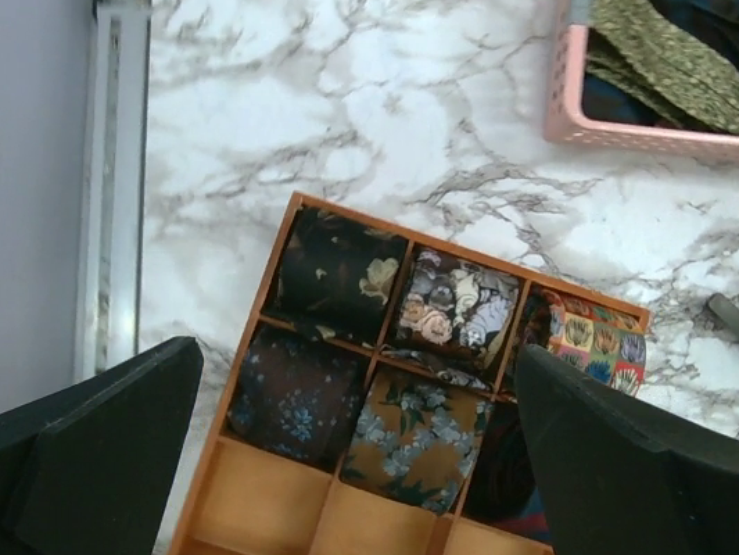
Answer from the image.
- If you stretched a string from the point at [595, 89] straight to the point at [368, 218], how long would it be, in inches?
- 7.9in.
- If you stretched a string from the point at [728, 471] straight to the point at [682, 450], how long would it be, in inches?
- 0.5in.
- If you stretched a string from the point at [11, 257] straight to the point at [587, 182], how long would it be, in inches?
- 16.5in.
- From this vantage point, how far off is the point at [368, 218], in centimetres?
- 36.8cm.
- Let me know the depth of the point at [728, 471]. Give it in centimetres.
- 6.3cm.
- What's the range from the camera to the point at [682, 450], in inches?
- 3.0in.
